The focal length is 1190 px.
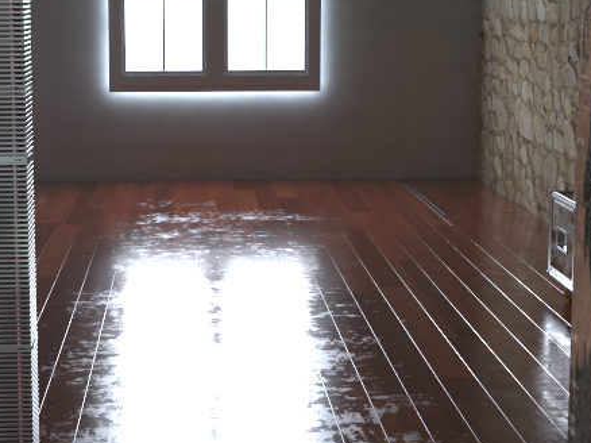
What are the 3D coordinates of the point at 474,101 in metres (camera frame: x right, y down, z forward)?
(1.36, -0.92, 9.18)

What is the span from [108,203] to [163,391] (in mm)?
3891

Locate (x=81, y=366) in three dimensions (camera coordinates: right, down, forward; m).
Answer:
(-0.82, 0.55, 4.59)

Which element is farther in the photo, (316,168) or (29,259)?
(316,168)

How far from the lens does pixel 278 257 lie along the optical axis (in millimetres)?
6497

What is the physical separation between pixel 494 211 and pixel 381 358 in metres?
3.35

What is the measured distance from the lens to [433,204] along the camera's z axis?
8.21 metres

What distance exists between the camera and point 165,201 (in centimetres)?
814

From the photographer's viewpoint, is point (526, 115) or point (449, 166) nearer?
point (526, 115)

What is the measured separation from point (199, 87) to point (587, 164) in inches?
237

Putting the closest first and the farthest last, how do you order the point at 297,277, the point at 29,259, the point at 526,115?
the point at 29,259, the point at 297,277, the point at 526,115

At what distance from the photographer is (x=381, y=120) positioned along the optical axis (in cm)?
914

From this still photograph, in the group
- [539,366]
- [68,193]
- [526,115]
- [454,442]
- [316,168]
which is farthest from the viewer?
[316,168]

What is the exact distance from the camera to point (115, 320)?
5228 millimetres

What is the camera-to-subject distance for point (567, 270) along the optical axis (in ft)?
17.8

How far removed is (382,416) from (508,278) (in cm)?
213

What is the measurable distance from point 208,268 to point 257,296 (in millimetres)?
630

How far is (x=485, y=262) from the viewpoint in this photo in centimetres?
643

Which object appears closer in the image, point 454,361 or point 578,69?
point 454,361

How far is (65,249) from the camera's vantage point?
6637 mm

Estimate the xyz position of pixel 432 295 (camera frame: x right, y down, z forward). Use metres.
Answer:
(0.64, 0.34, 5.74)

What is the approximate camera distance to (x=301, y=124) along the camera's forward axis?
9.10m

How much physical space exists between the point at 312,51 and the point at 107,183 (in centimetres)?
182
